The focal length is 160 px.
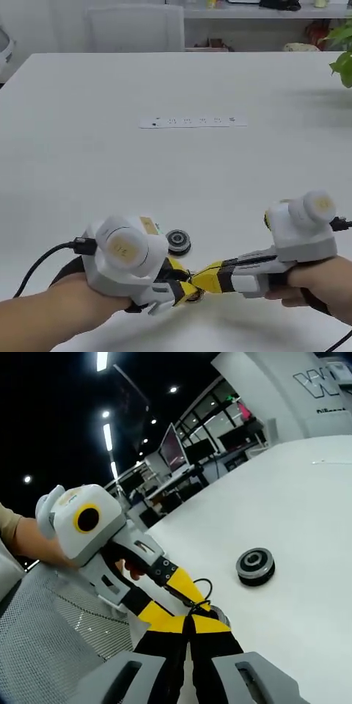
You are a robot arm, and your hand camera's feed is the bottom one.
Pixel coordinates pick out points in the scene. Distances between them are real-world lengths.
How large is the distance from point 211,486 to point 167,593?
1.819 feet

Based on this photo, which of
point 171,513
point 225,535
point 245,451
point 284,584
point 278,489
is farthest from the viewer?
point 245,451

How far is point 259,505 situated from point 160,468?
4680 millimetres

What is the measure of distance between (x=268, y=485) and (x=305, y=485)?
10.8 centimetres

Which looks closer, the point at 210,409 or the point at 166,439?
the point at 166,439

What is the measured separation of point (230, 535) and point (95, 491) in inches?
8.33

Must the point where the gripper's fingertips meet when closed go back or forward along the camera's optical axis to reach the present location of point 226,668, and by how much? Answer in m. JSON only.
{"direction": "back", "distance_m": 0.081}

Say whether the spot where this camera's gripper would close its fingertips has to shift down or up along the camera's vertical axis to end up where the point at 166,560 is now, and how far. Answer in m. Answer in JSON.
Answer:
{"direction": "up", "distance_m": 0.038}

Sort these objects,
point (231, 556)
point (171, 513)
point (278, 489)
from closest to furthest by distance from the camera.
point (231, 556) → point (278, 489) → point (171, 513)

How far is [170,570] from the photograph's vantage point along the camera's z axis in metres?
0.141

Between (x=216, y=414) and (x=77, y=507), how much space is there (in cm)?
381.7

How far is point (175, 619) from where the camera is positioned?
0.088 m

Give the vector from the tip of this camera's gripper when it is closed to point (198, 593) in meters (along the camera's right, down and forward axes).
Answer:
(0.005, -0.011, 0.008)

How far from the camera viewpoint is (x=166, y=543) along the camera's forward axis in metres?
0.382

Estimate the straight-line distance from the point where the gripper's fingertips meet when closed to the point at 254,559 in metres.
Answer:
0.085

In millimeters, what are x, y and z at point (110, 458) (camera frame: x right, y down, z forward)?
(-1685, -1786, 3411)

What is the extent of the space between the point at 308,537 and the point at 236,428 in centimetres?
291.9

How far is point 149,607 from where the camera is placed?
11.9 cm

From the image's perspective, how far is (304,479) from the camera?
25.2cm

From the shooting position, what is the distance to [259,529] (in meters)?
0.216

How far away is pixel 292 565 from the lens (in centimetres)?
12.7

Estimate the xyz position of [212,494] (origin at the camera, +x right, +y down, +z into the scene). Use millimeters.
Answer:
(128, -121, 537)

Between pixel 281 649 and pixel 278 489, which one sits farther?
pixel 278 489

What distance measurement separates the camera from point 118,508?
15.7 cm

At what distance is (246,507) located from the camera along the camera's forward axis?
29.9 cm

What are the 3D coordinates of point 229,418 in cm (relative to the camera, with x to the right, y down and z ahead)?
(107.1, -239.5, 258.8)

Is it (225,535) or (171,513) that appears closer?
(225,535)
